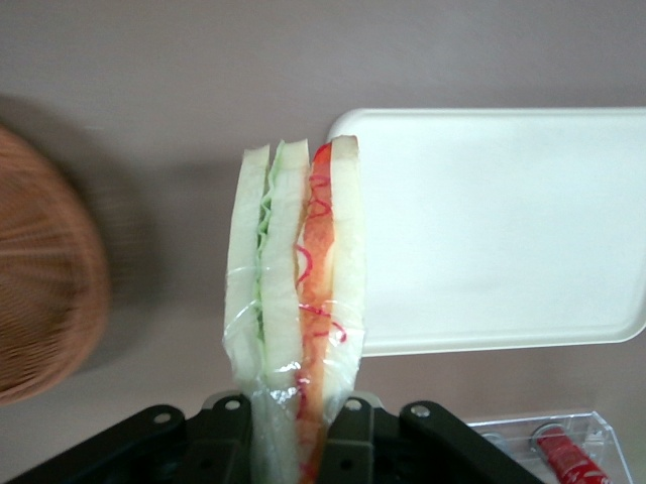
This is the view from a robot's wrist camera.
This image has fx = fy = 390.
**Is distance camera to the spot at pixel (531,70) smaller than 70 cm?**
yes

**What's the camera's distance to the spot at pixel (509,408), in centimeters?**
50.5 cm

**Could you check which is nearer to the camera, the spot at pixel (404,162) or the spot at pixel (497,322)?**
the spot at pixel (404,162)

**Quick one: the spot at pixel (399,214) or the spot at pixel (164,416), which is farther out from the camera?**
the spot at pixel (399,214)

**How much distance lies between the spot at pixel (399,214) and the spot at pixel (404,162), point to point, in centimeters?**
5.2 cm

